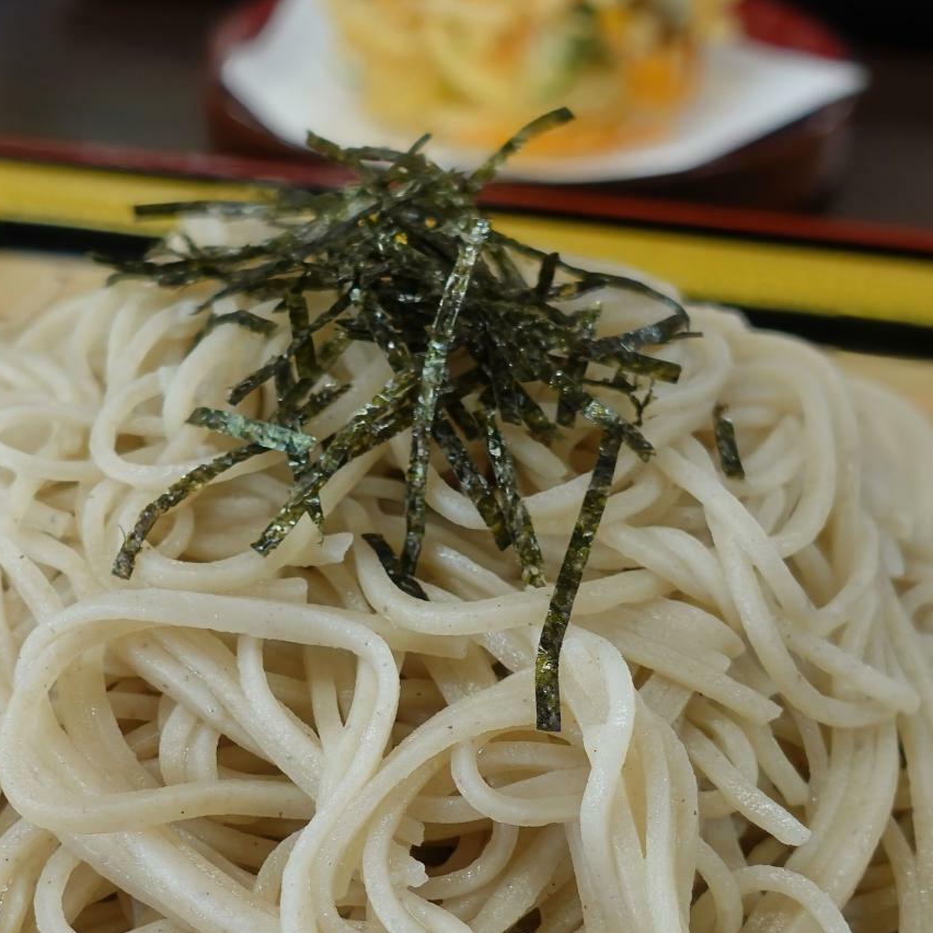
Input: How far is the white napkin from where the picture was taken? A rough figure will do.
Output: 38 cm
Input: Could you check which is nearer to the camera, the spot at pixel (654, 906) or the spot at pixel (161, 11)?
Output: the spot at pixel (654, 906)
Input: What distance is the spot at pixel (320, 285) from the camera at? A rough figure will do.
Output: 23 cm
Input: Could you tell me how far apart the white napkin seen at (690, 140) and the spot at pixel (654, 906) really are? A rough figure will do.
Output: 22 cm
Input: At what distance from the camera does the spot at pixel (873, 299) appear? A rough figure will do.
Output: 29 cm
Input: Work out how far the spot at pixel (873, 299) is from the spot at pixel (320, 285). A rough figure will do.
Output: 10 cm
